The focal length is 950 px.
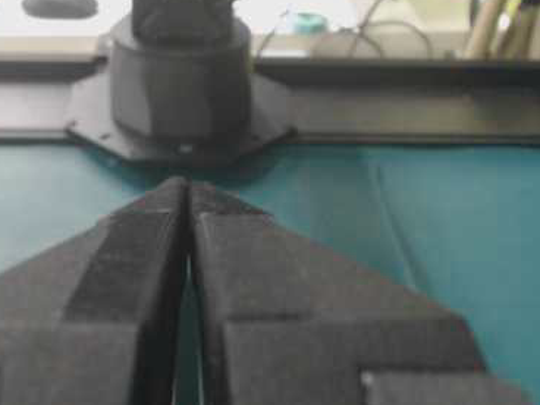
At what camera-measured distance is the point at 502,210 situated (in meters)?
0.690

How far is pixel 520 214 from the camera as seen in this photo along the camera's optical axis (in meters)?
0.687

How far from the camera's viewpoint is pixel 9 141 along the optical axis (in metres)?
0.745

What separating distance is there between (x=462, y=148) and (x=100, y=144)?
0.284 meters

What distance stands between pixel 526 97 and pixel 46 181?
1.398ft

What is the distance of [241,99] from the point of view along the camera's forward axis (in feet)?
2.390

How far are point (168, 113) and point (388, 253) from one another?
0.634 ft

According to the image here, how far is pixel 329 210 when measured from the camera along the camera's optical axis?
0.683 m

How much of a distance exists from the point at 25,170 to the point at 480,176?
342 millimetres

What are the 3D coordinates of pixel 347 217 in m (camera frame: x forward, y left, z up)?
(0.676, -0.054, -0.011)

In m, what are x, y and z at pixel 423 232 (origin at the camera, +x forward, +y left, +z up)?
(0.663, -0.104, -0.020)

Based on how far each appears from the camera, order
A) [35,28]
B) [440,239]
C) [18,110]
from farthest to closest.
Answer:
1. [35,28]
2. [18,110]
3. [440,239]

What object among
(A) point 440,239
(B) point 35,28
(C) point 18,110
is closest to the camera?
(A) point 440,239

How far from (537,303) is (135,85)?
31.7 cm

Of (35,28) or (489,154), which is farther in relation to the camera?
(35,28)

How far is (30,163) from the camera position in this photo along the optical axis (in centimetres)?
72.2

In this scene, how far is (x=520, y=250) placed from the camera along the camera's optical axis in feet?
2.133

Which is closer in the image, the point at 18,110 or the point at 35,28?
the point at 18,110

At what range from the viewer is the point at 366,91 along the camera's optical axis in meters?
0.853

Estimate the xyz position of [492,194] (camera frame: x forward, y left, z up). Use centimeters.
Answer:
(70.9, -16.1, 0.6)

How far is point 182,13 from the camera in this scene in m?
0.668

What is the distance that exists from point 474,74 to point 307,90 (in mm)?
153
